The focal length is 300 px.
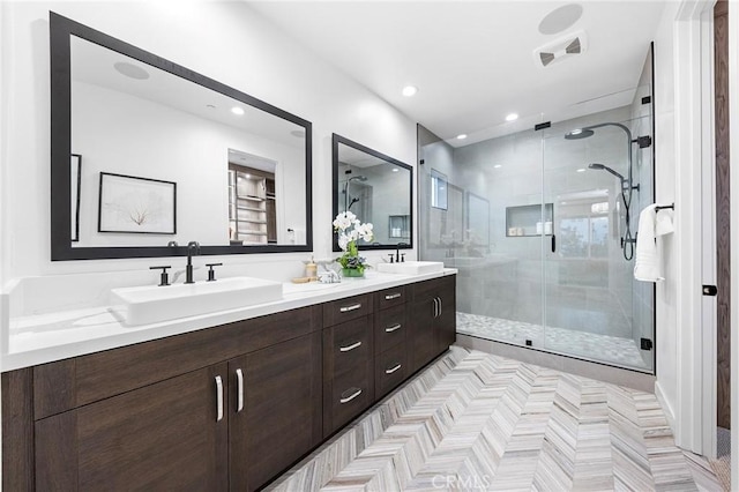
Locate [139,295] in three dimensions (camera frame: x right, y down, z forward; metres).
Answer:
(-0.94, 0.20, 1.23)

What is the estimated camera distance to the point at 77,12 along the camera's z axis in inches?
47.1

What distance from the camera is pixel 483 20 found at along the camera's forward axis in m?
1.91

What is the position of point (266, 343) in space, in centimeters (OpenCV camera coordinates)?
(-44, 41, 128)

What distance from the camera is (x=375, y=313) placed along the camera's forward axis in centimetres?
195

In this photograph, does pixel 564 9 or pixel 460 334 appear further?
pixel 460 334

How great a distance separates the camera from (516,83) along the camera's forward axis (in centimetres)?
267

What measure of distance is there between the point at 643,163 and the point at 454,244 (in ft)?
6.11

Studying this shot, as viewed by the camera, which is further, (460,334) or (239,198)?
(460,334)

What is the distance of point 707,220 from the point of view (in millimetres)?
1531

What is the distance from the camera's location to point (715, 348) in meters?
1.52

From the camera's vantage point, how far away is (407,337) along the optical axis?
229cm

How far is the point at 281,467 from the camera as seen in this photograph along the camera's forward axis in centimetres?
135

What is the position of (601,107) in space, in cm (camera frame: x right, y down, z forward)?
(216, -129, 281)

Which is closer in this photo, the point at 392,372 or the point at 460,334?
the point at 392,372

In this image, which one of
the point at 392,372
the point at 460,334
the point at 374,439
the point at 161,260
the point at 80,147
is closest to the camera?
the point at 80,147

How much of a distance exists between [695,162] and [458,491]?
1992 mm

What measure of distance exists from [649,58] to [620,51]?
25cm

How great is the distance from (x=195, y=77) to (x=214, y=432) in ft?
5.41

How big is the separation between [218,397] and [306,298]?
0.52 m

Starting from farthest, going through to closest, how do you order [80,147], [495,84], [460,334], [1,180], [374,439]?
[460,334], [495,84], [374,439], [80,147], [1,180]

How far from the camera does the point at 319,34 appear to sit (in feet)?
6.65

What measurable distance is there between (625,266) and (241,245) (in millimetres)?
3272
